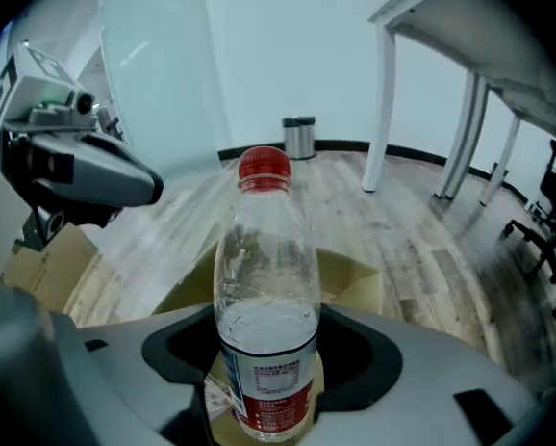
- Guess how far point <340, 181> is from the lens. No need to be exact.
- Somewhere near 73 cm.
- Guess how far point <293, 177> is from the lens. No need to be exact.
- Somewhere near 80 cm.
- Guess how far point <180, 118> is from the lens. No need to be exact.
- Somewhere near 82 cm.
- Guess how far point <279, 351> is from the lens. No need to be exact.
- Somewhere near 7 cm.
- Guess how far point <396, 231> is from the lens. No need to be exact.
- Somewhere near 44 cm.
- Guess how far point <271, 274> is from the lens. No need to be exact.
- Somewhere near 7 cm.
